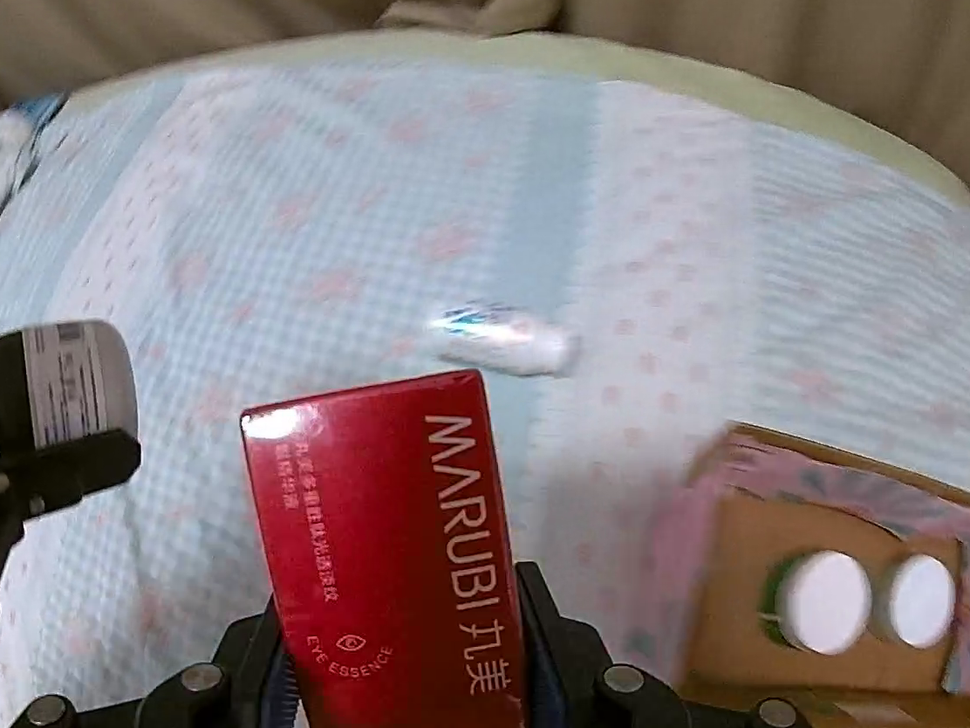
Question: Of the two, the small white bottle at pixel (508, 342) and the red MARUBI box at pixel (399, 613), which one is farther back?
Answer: the small white bottle

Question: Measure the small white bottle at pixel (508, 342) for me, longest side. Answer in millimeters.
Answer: About 121 mm, I think.

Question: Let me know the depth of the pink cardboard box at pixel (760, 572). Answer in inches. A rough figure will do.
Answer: It's roughly 12 in from the lens.

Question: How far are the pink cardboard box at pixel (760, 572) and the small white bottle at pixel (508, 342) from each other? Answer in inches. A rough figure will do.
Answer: I'd say 10 in.

